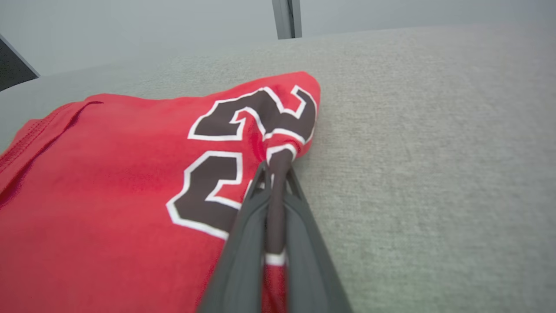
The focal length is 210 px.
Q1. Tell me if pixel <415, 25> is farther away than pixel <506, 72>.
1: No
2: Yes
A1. 2

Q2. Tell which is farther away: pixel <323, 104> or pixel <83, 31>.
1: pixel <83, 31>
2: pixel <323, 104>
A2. 1

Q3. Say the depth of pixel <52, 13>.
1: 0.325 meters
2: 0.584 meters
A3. 2

